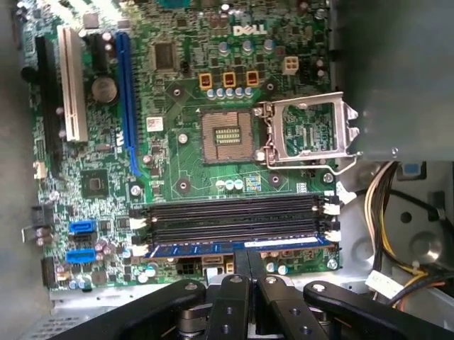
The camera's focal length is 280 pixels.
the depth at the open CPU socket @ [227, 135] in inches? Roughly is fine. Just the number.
9
